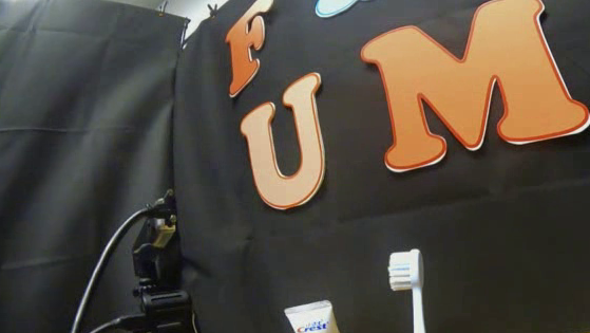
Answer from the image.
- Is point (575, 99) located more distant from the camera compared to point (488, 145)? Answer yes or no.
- no
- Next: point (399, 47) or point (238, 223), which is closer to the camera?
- point (399, 47)
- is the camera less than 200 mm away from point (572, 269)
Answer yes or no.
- no
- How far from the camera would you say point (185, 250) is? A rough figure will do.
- roughly 1083 mm
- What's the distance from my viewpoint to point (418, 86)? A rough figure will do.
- roughly 560 mm
